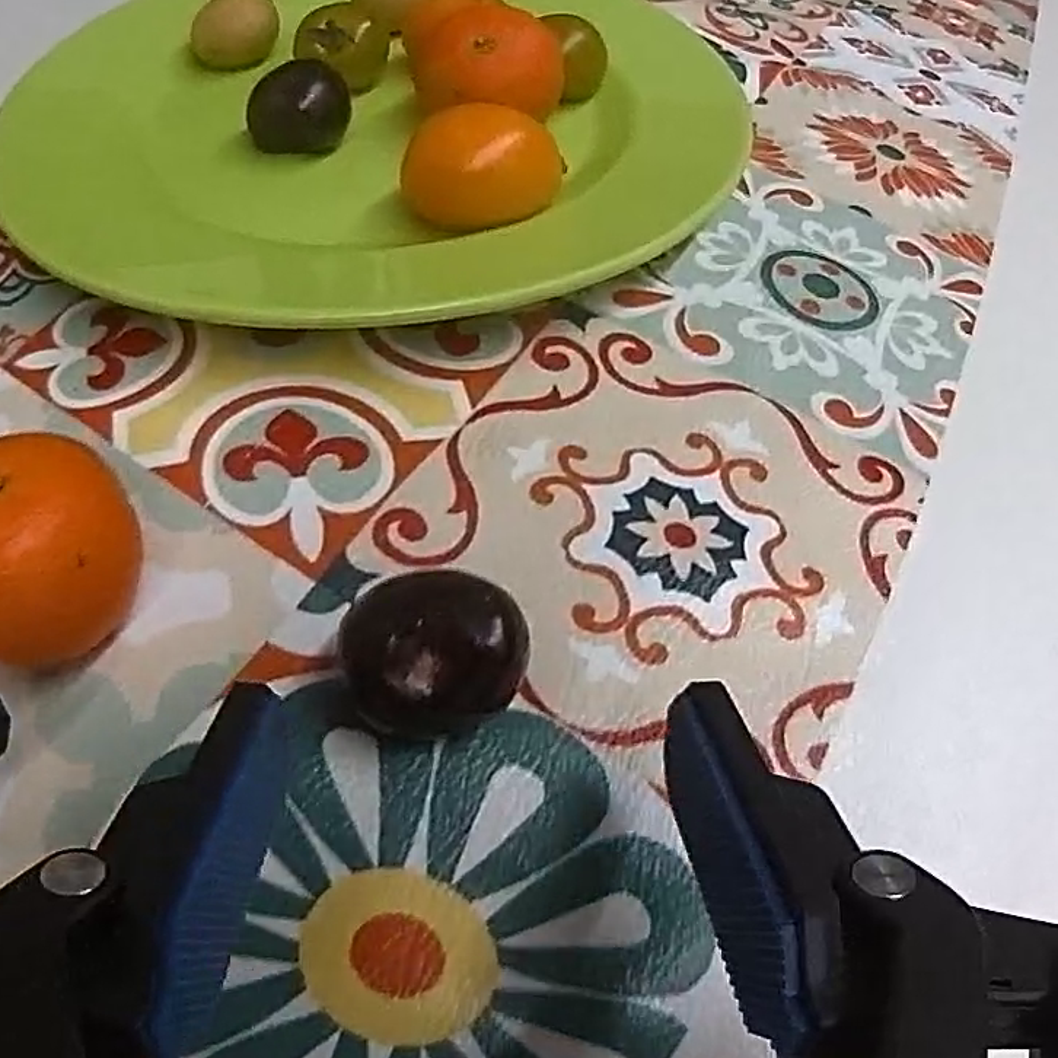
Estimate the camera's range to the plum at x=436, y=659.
5.0 inches
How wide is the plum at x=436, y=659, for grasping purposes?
1.1 inches
